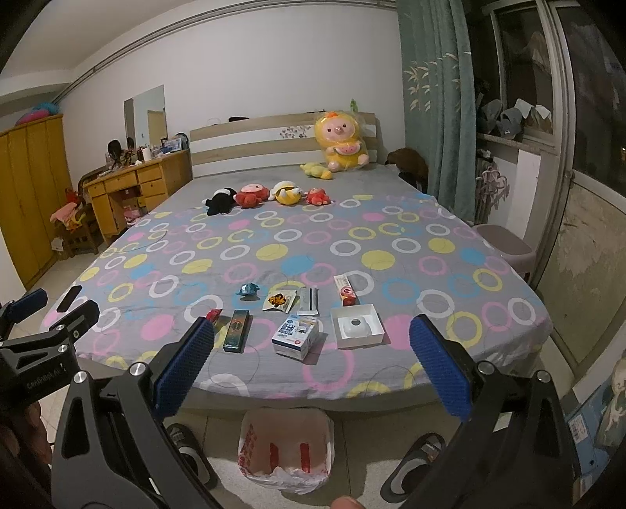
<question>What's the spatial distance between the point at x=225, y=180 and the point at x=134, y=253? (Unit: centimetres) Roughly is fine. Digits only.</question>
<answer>114</answer>
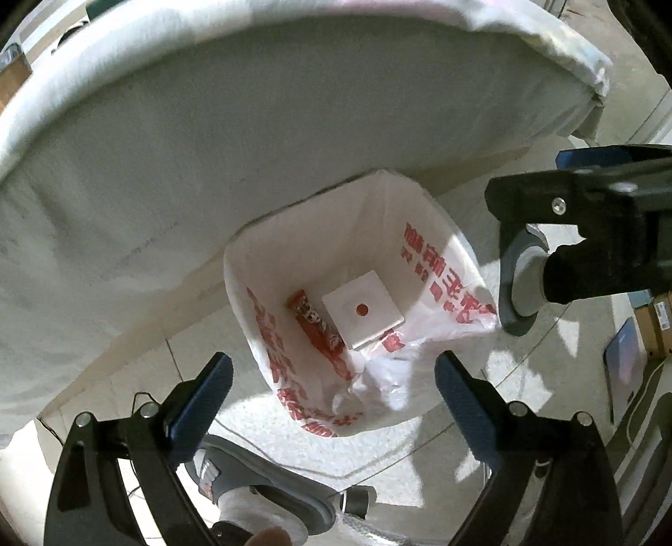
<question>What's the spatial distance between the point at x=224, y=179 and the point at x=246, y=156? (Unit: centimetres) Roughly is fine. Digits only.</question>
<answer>2</answer>
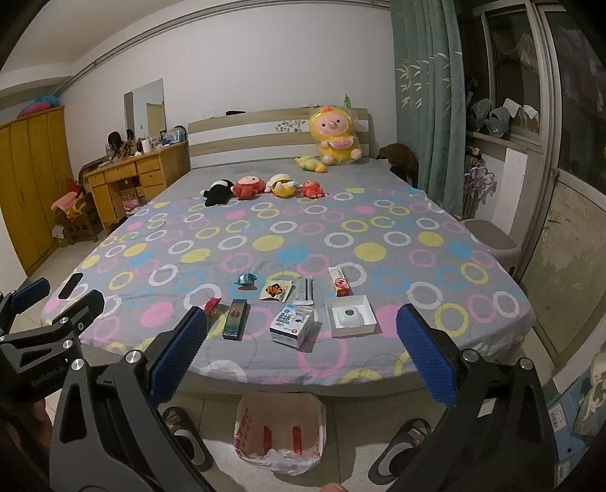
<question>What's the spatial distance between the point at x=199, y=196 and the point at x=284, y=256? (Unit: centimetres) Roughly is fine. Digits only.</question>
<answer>91</answer>
